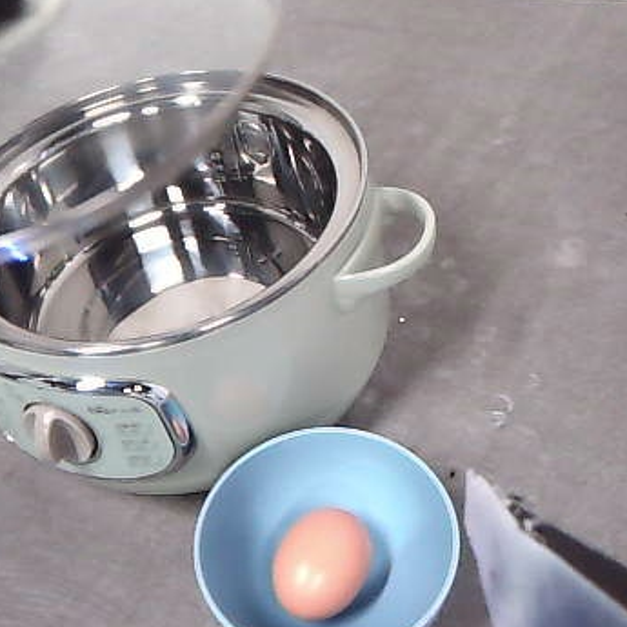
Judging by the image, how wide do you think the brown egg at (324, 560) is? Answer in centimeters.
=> Probably around 4.2 centimeters.
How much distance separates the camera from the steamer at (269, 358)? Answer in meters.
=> Looks like 0.382 meters.
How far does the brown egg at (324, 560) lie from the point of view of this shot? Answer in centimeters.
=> 38.0 centimeters from the camera.
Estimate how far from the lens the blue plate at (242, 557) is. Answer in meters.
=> Around 0.403 meters.
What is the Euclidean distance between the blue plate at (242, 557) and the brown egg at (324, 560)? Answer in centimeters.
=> Estimated: 4.4 centimeters.
